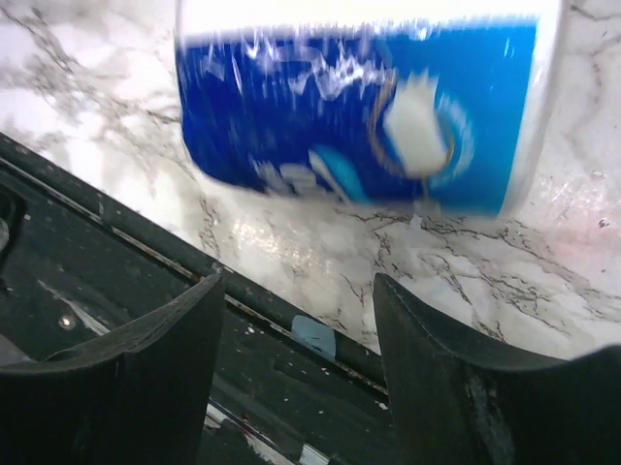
Prompt: i need the depth for point (191, 65)
I need it in cm.
Response: 12.0cm

Prompt: Measure point (546, 369) to point (426, 65), straight line. I need it in cm.
Response: 7.8cm

Prompt: Which is farther away in this picture, point (546, 369) or point (412, 396)?
Response: point (412, 396)

Prompt: Calculate the distance from point (430, 178) to point (109, 279). I need it in cm.
Response: 25.0cm

Prompt: quick q: point (109, 279) under 10cm from the cam? True or false?
Response: false

Prompt: What distance is point (426, 65) from the camera at? I need it in cm.
Response: 9.4cm

Prompt: the camera and point (169, 294) more than 60cm apart? True or false?
Response: false

